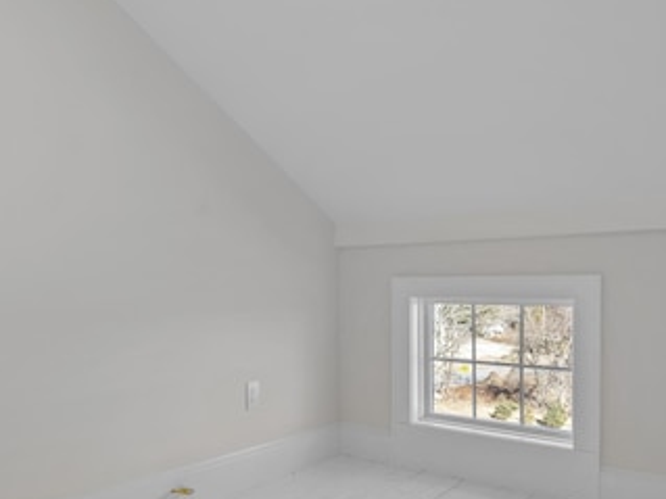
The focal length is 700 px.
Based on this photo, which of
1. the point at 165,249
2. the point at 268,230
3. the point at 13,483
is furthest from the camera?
the point at 268,230

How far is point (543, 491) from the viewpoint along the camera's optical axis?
2.85 metres

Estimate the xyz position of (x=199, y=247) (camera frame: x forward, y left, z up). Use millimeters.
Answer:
(2639, 512, 8)

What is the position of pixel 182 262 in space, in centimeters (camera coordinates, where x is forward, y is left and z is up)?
(256, 56, -5)

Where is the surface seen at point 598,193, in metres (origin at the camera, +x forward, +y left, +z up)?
(2.73, -0.92, 0.19)

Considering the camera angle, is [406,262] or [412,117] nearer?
[412,117]

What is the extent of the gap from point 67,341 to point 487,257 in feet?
5.67

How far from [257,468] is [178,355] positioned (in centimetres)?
66

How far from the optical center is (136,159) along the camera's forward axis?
240 centimetres

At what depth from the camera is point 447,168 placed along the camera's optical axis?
280 centimetres

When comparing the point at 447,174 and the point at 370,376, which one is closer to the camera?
the point at 447,174

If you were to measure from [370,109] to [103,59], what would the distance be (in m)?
0.95

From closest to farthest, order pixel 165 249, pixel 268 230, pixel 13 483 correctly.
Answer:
pixel 13 483, pixel 165 249, pixel 268 230

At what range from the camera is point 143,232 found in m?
2.40

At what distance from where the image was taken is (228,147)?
111 inches

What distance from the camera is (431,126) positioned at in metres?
2.61

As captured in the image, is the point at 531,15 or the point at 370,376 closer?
the point at 531,15

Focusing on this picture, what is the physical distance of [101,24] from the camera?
91.2 inches

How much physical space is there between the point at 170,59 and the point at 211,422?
137cm

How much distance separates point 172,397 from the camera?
248 centimetres

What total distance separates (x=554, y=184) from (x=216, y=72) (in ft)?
4.25

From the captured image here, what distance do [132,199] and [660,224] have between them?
182 centimetres

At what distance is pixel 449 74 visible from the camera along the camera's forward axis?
238 cm
